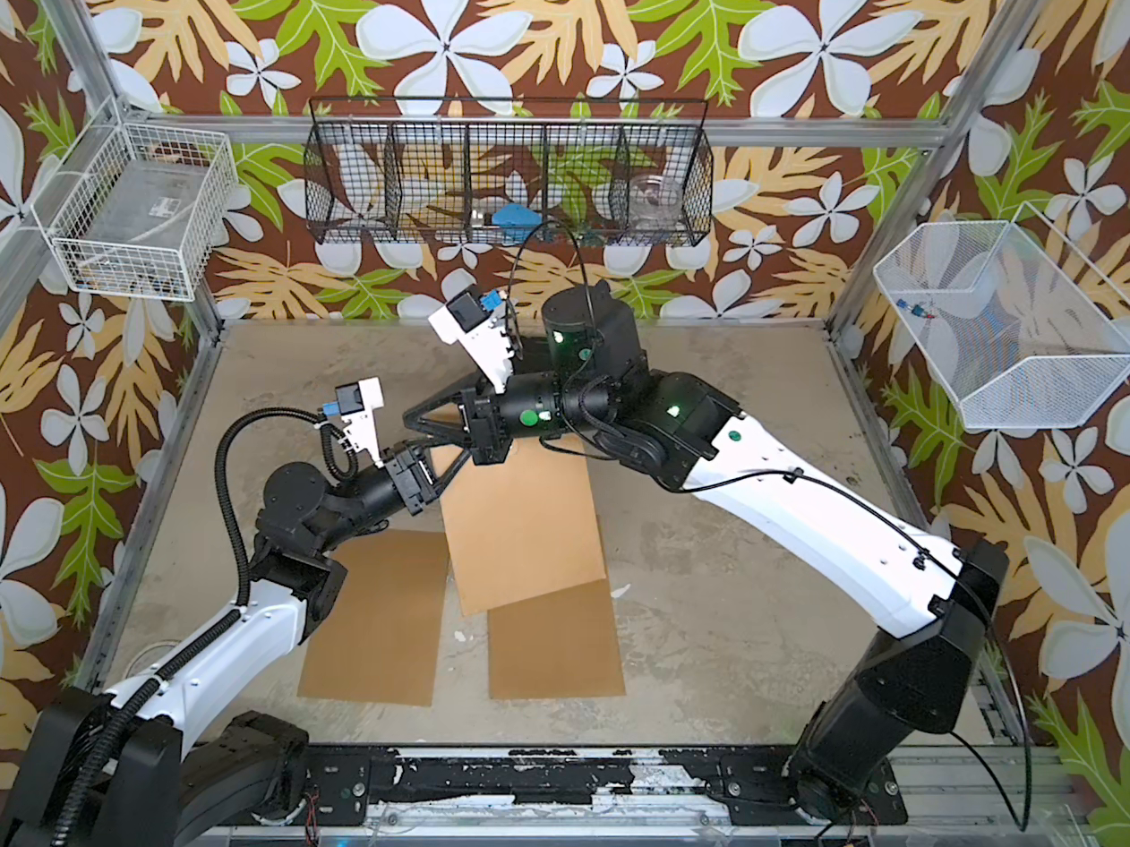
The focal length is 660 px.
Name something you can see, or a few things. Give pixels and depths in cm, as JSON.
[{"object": "black wire basket", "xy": [423, 173], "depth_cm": 101.8}, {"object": "black base rail", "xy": [371, 786], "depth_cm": 76.1}, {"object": "blue item in basket", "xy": [520, 223], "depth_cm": 95.5}]
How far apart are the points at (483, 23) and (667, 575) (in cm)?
78.7
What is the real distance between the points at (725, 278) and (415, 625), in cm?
80.6
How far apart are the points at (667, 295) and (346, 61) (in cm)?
68.2
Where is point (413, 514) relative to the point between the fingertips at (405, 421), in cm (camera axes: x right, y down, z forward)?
0.5, 9.3, 2.6
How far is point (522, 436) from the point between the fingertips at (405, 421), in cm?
12.0
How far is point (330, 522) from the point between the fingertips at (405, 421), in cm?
12.0
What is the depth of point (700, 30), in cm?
85.8
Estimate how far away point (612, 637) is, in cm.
87.1
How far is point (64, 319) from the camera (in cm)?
84.9
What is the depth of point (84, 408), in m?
0.890
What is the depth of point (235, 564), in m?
0.579
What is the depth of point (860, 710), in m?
0.545
